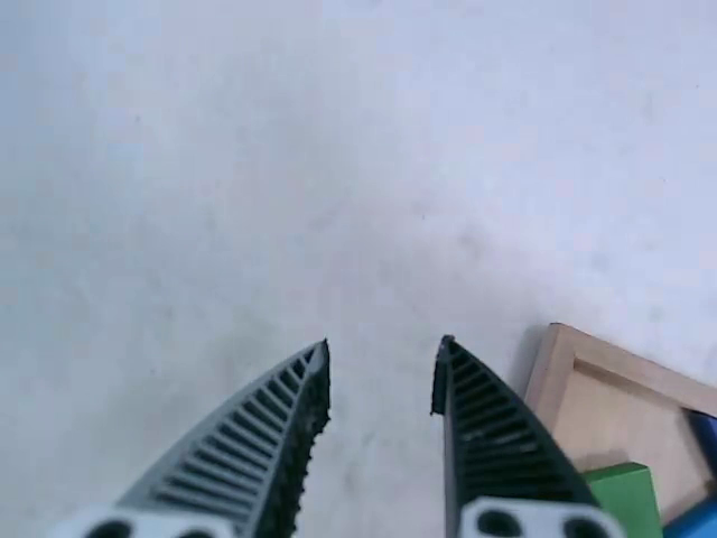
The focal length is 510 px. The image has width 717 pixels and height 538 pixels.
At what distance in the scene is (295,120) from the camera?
16.4cm

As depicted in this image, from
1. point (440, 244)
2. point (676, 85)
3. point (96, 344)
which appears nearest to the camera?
point (96, 344)

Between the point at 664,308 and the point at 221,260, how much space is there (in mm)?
154

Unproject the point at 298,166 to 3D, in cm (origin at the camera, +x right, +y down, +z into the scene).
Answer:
(-1.5, -3.1, 16.2)

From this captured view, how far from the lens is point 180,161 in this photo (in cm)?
15.7

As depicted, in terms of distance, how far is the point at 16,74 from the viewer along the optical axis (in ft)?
0.50

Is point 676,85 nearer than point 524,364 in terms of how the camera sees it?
No

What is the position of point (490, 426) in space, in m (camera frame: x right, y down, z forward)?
(0.028, 0.032, 0.101)

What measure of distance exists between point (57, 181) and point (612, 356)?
0.18 meters

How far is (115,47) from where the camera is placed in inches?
6.26

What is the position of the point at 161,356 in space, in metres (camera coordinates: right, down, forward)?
(-0.054, 0.027, 0.148)

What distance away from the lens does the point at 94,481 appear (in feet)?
0.47

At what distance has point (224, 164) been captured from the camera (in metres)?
0.16

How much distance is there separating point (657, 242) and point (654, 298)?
0.02 meters

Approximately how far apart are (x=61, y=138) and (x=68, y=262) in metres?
0.04

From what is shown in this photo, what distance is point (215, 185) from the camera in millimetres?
158

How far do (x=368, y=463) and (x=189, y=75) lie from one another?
13.2 centimetres

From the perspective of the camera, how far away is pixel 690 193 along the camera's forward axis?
0.19 metres

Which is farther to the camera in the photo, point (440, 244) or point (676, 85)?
point (676, 85)

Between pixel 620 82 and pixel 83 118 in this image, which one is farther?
pixel 620 82

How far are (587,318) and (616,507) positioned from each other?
5.9 cm

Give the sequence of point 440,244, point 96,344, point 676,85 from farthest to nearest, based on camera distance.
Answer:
point 676,85 → point 440,244 → point 96,344

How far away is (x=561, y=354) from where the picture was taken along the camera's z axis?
0.546 ft
